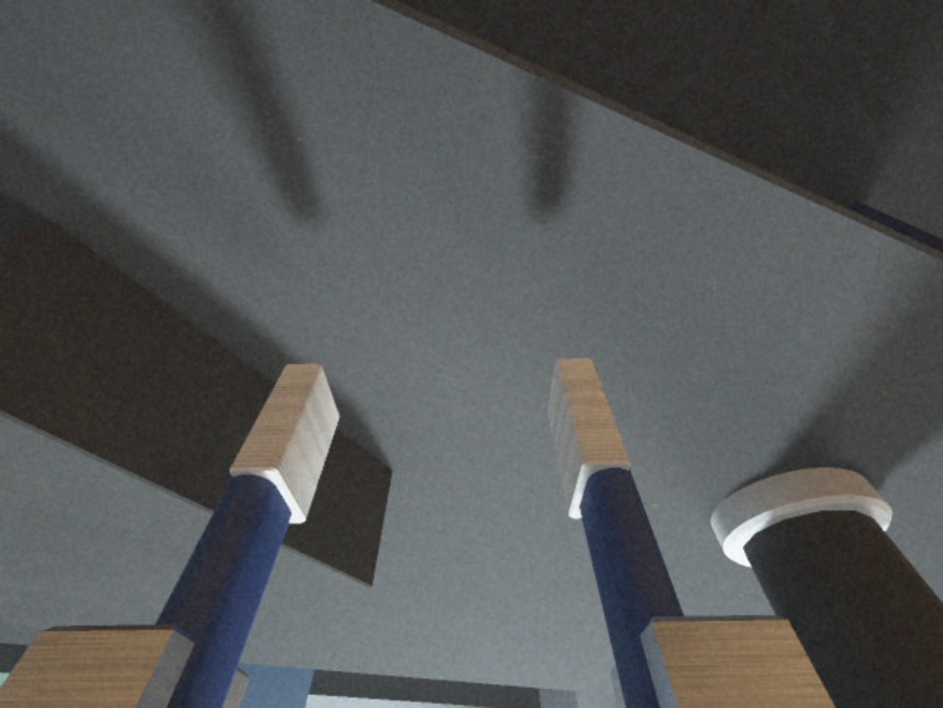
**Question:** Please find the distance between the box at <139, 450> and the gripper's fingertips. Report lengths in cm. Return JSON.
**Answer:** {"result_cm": 9.9}

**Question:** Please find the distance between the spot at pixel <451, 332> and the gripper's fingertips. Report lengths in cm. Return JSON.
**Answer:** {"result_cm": 4.9}

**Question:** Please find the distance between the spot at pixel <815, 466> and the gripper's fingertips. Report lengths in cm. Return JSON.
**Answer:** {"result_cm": 23.7}

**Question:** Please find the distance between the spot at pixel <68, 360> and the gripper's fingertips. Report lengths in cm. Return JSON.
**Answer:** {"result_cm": 11.4}

